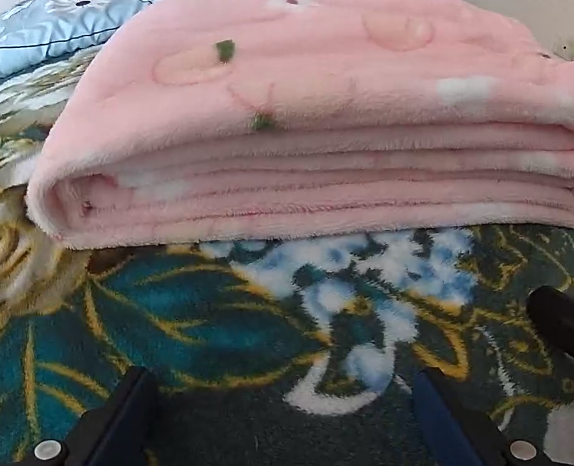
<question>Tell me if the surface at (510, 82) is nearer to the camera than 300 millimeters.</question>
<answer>Yes</answer>
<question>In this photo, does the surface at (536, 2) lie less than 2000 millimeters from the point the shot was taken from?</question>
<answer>Yes</answer>
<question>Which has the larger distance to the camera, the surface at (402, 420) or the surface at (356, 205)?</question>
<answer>The surface at (356, 205)</answer>
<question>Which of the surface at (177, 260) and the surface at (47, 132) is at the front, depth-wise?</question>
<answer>The surface at (177, 260)</answer>
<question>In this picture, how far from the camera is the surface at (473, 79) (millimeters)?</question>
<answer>131 millimeters</answer>
